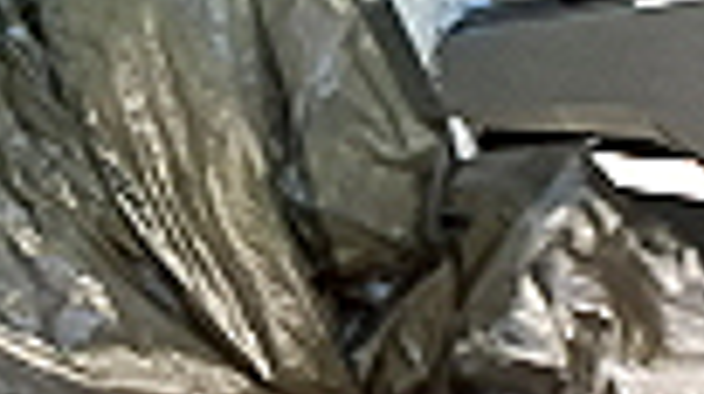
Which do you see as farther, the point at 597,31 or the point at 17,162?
the point at 597,31

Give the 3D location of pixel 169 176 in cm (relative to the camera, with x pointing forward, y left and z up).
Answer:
(11.4, 3.4, 0.4)

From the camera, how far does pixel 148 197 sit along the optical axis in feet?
0.376

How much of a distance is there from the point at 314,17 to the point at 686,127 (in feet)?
0.364

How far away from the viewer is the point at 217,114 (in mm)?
114

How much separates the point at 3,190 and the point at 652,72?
6.38 inches

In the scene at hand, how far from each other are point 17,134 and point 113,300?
3.8 cm

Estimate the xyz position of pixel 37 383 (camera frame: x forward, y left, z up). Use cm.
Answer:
(11.7, 5.9, -3.5)

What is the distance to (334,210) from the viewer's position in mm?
117

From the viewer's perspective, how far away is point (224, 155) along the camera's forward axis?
4.49 inches

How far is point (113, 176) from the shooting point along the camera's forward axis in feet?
0.378

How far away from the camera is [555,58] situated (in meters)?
0.187

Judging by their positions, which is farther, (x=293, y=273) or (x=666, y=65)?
(x=666, y=65)

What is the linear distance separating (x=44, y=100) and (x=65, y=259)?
31 millimetres

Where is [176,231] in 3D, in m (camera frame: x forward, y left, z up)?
(0.114, 0.033, -0.006)

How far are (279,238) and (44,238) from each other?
4.6 centimetres

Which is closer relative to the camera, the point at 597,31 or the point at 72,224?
the point at 72,224

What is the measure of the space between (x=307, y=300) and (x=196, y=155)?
34 mm

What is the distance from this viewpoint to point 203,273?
115 millimetres

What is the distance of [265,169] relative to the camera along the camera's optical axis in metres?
0.115

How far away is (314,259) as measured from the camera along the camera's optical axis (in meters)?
0.118
